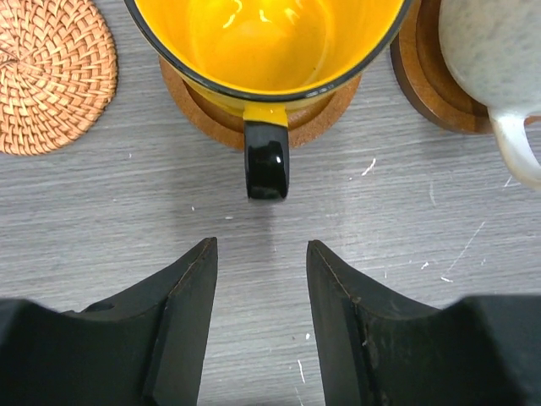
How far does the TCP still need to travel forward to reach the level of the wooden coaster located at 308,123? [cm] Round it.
Approx. 7 cm.
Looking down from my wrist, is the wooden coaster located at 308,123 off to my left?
No.
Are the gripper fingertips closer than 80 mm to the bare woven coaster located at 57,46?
No.
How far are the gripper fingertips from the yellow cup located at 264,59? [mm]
Approx. 100 mm.
